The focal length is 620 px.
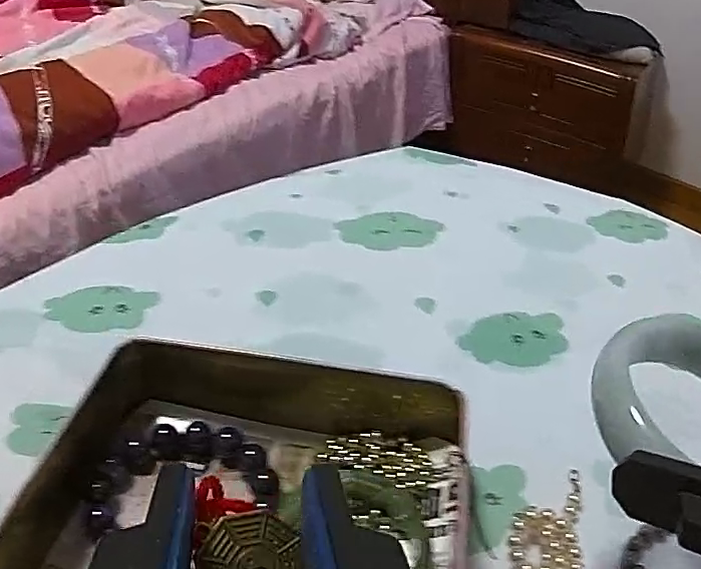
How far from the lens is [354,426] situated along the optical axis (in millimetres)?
266

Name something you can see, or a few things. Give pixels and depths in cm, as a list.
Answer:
- brass octagonal pendant [250, 560]: 10.9 cm
- open metal tin [137, 357]: 25.9 cm

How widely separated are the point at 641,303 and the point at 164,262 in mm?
302

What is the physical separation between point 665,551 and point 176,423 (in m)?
0.23

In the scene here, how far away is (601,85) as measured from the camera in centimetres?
142.6

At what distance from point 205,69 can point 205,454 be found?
101.0 cm

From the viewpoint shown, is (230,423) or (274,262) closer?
(230,423)

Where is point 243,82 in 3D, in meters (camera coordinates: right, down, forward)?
(-0.202, -0.403, 1.167)

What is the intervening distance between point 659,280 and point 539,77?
4.244 feet

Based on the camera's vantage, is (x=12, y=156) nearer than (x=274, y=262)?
No

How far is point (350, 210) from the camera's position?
1.404 ft

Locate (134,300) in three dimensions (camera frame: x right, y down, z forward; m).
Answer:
(-0.124, 0.008, 0.341)

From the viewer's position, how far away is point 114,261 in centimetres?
37.1

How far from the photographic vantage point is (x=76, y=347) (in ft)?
1.00

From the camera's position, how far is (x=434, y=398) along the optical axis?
0.810 feet

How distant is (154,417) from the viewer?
269 mm

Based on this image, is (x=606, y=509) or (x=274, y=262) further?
(x=274, y=262)

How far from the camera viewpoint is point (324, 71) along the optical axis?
1.28 m
